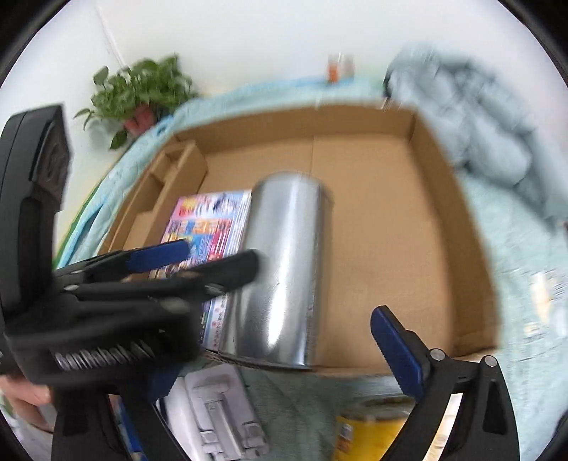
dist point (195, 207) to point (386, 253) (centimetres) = 23
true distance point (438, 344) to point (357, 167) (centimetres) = 25
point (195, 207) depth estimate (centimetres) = 26
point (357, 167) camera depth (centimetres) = 29
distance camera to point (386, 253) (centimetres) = 22
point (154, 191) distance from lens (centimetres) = 30
